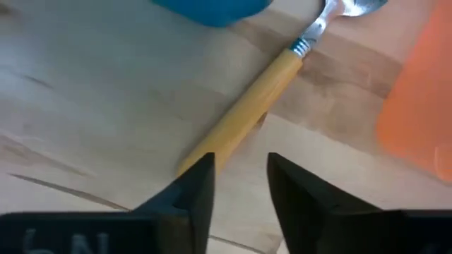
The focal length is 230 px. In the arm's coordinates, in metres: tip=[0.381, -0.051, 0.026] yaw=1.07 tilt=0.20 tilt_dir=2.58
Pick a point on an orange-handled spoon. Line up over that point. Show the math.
Orange-handled spoon: at (246, 112)
Spot straight below the gripper: (241, 146)
Error right in the image ≈ 0.002 m
Error up in the image ≈ 0.022 m
Image right, in the arm's axes = (cos(yaw), sin(yaw)) = (cos(1.07), sin(1.07)) = (0.480, 0.877)
Image up, in the arm's axes = (-sin(yaw), cos(yaw)) = (-0.877, 0.480)
Move = error right × image right + error up × image up = 0.002 × (0.480, 0.877) + 0.022 × (-0.877, 0.480) = (-0.018, 0.012) m
Goal = tip + move = (0.381, -0.051) + (-0.018, 0.012) = (0.363, -0.039) m
Length of the move = √((-0.018)² + 0.012²) = 0.022 m
Lined up before the move (within 0.02 m)? 0.022 ≥ 0.02, so no
